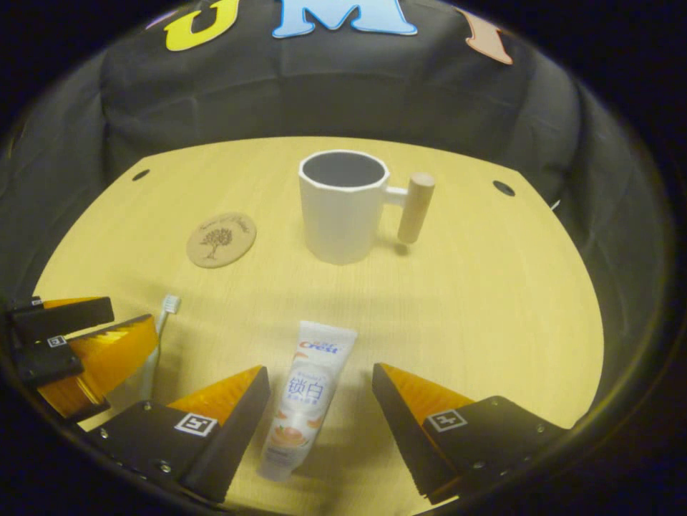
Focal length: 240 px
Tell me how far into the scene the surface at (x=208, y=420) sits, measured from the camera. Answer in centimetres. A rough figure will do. 6 cm
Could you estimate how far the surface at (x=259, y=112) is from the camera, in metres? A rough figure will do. 0.52 m
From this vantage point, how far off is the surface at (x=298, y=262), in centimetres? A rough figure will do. 25 cm
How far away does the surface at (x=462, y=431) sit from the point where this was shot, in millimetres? 54 mm
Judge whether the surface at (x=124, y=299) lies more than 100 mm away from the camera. Yep
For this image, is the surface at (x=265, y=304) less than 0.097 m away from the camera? Nope
